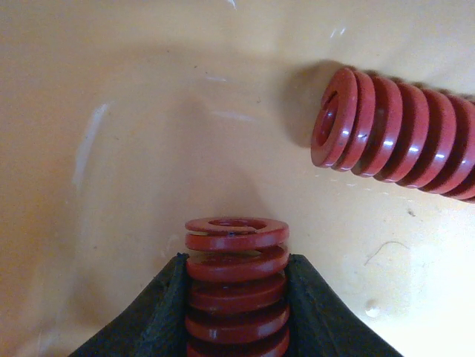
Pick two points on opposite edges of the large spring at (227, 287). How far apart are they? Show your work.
Physical span ~ 2.6 cm
Endpoints: (191, 287), (285, 287)
Span in pixels = 285 - 191 = 94 px
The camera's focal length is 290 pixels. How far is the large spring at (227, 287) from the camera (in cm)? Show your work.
Distance = focal length * physical span / span in pixels = 290 * 2.6 / 94 = 8.0 cm
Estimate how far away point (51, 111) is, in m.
0.099
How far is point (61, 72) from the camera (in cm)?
10.0
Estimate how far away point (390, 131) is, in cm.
7.9
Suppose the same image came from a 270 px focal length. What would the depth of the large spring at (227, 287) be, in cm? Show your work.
Distance = focal length * physical span / span in pixels = 270 * 2.6 / 94 = 7.5 cm
